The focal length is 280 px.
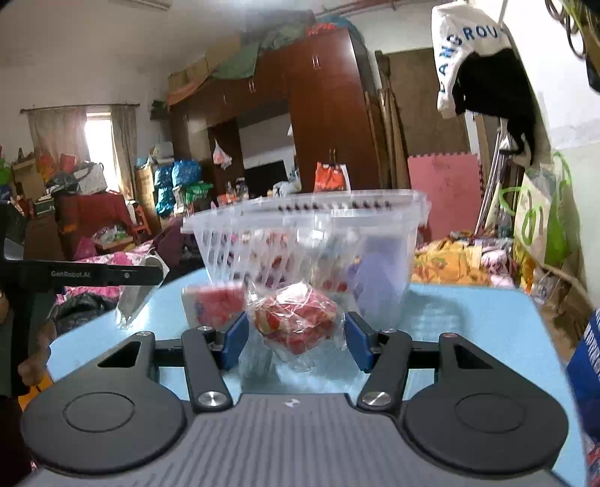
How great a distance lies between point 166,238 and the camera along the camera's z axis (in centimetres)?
130.3

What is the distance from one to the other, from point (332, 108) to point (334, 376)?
2515mm

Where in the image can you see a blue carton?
[585,359]

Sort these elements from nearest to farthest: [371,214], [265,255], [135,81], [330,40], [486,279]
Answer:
[371,214], [265,255], [486,279], [330,40], [135,81]

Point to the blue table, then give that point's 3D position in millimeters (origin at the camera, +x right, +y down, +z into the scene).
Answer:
[468,330], at (174, 80, 237)

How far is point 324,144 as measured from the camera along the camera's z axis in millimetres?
2435

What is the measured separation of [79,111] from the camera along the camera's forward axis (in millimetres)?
2463

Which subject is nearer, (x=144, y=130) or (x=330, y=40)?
(x=330, y=40)

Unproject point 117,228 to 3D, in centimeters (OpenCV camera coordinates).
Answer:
(-201.4, -25.5, 267.9)

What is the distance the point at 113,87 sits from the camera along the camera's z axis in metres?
2.778

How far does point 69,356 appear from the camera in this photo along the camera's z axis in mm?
254

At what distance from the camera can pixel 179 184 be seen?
9.916ft

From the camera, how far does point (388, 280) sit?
9.38 inches

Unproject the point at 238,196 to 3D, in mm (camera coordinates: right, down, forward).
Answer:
(-686, -639, 3222)

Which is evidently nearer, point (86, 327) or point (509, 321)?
point (509, 321)

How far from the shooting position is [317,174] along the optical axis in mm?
2502

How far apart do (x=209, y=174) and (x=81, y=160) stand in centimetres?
174.4

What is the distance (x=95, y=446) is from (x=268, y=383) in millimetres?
198

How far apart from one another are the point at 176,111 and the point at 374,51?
8.642 feet
